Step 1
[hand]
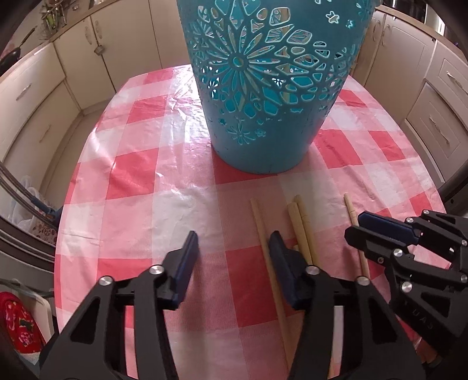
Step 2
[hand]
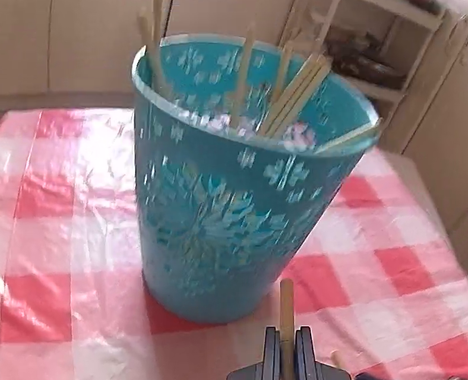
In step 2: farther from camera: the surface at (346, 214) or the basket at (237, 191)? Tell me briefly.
The surface at (346, 214), I'd say.
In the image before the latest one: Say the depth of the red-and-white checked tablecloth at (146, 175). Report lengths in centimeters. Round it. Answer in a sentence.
I'd say 16cm.
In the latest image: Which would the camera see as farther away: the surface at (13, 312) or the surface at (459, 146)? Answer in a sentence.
It would be the surface at (459, 146).
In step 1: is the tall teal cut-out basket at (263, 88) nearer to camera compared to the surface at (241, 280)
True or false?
True
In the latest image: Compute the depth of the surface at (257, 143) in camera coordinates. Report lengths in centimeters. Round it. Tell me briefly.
Looks like 14cm.
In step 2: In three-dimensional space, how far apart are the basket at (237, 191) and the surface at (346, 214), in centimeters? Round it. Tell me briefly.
Just about 24cm.
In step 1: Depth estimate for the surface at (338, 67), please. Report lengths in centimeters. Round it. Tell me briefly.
Looks like 7cm.
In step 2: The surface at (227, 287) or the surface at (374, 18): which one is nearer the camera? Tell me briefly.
Going with the surface at (227, 287).
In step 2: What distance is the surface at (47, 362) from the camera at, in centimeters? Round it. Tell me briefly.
19cm from the camera.
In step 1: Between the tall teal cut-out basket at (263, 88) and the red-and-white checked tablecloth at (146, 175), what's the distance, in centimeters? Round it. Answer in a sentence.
My estimate is 13cm.
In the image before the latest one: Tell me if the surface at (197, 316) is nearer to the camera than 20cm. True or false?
True
